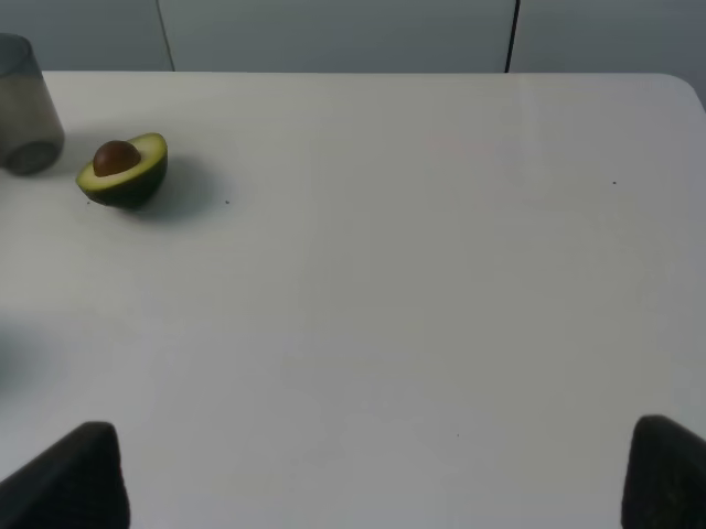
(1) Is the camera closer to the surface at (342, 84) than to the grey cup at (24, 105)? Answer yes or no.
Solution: No.
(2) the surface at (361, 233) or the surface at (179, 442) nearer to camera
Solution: The surface at (179, 442).
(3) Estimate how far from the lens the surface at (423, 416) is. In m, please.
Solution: Around 0.382 m.
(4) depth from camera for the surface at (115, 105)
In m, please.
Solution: Around 0.570 m.
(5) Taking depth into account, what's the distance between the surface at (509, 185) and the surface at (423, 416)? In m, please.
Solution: Around 0.207 m.
